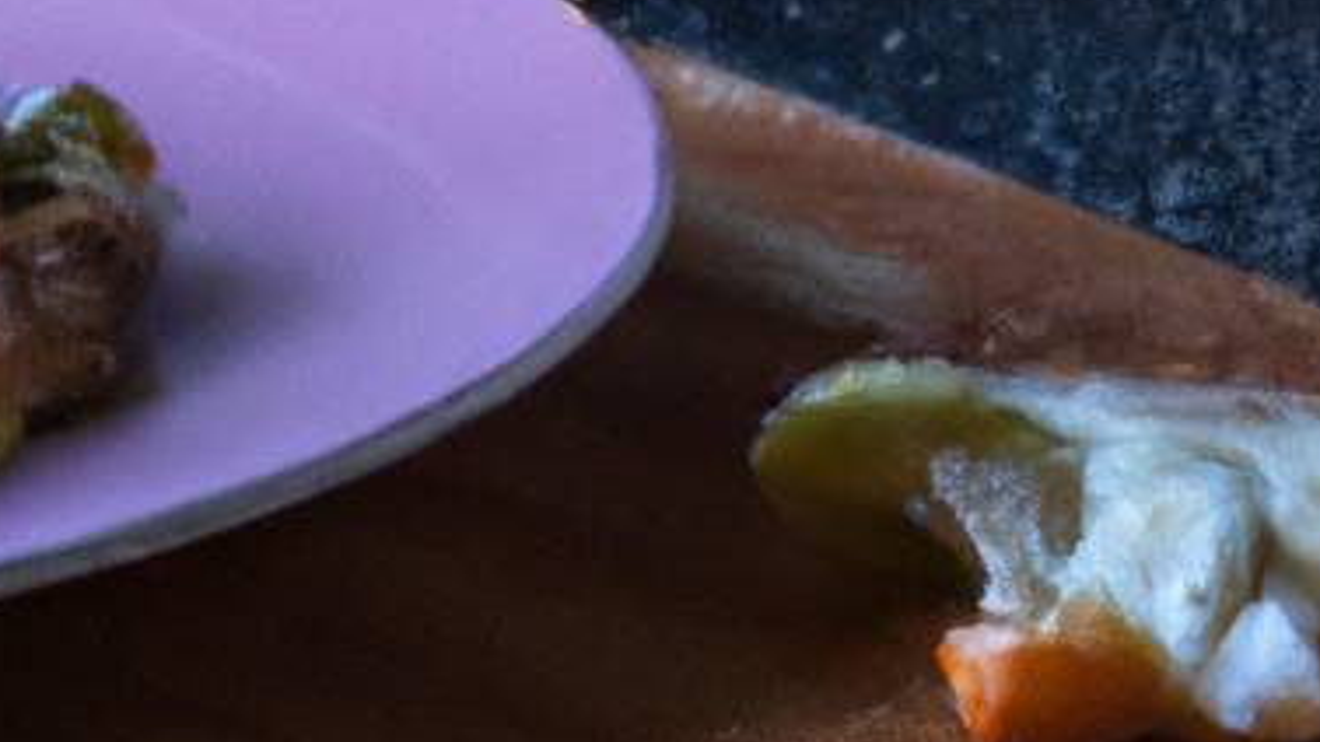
Query: hey which is further back, the surface at column 1283, row 124 or the chopped vegetable scrap near column 1174, row 533
Result: surface at column 1283, row 124
Query: What is the distance between the camera and the carrot piece near column 1048, row 691? (Unit: cm) Number only.
Result: 85.2
Query: What distance is there between the chopped vegetable scrap near column 1174, row 533 and the carrot piece near column 1048, row 691? (Unit: cm) Number only.
Result: 2.2
Query: From where this photo was taken, how far away is the surface at column 1059, row 330? (Unit: cm) Number only.
Result: 94.9
Query: How far from the camera would you say the surface at column 1146, row 330 is? (Unit: cm) Number only.
Result: 94.7
Query: Give an estimate of the distance between the surface at column 1283, row 124 and the surface at column 1059, row 330. (Unit: cm) Number only.
Result: 7.1
Query: The surface at column 512, row 491 is how far from the surface at column 1146, row 330? (Unit: cm) Number only.
Result: 6.7
